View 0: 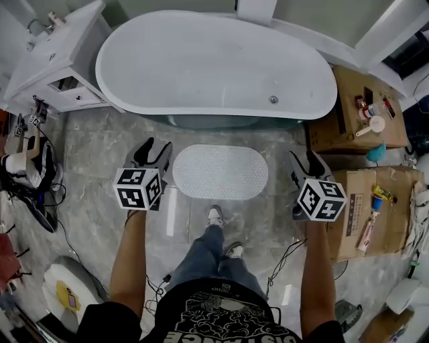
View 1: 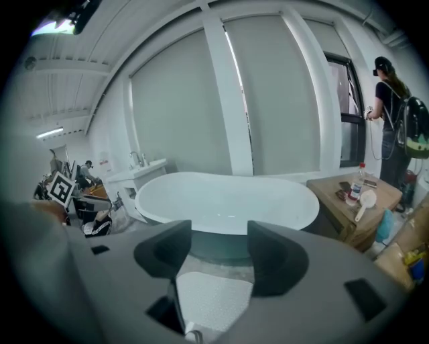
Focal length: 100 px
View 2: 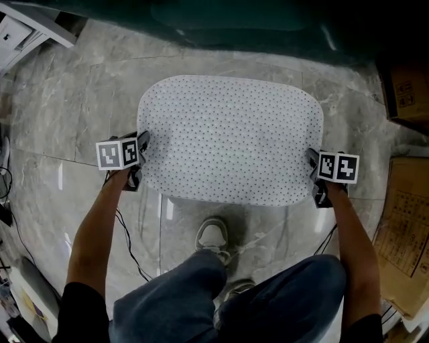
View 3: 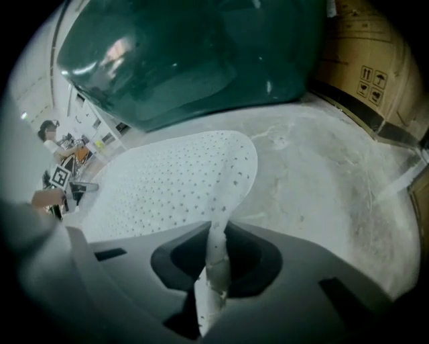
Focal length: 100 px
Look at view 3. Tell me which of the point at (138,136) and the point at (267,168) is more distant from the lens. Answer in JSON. {"result": "point at (138,136)"}
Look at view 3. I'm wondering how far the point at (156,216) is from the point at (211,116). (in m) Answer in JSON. {"result_m": 0.315}
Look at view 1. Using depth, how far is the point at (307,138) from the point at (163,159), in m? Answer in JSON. {"result_m": 1.717}
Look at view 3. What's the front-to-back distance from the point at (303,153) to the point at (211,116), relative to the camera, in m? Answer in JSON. {"result_m": 0.165}
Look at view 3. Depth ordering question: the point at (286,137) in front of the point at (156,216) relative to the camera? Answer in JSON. {"result": false}
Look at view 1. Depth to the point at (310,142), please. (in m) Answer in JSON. {"result_m": 0.832}
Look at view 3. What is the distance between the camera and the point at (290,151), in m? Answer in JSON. {"result_m": 0.154}
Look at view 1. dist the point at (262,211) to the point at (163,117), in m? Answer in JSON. {"result_m": 1.635}
